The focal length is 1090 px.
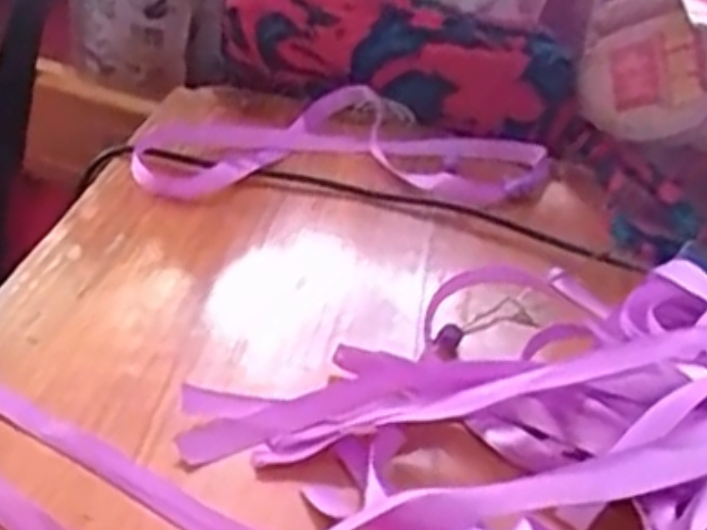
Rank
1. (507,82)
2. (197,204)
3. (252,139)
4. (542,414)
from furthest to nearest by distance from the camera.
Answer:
1. (507,82)
2. (252,139)
3. (197,204)
4. (542,414)

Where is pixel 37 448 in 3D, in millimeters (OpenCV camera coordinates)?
(-88, 51, 295)

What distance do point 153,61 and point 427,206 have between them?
0.24 m

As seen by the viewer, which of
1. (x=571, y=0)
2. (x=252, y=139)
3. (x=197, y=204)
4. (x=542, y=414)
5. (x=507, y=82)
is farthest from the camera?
(x=571, y=0)

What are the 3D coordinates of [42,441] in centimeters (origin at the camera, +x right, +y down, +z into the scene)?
(-8.7, 4.9, 29.6)

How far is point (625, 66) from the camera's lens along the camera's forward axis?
61.2cm

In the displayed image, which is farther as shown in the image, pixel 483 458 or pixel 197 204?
pixel 197 204

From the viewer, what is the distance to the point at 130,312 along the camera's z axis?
1.209 feet

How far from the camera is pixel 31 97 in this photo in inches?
24.28

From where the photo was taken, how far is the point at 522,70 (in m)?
0.55

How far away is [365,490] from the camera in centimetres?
29.1

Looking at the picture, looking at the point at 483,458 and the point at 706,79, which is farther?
the point at 706,79

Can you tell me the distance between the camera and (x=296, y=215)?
448 mm

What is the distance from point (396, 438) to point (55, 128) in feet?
1.21

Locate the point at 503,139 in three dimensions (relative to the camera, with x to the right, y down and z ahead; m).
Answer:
(0.074, -0.062, 0.546)

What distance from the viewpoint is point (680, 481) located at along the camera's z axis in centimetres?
29.8

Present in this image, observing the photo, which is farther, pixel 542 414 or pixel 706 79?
pixel 706 79

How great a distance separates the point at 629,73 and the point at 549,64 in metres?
0.08

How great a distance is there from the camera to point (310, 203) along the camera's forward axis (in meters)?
0.46

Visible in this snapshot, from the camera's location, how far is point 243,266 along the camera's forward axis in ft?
1.36

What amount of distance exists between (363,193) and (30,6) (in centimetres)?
24.9

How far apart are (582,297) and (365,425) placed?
126 mm

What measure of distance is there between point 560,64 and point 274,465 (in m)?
0.33
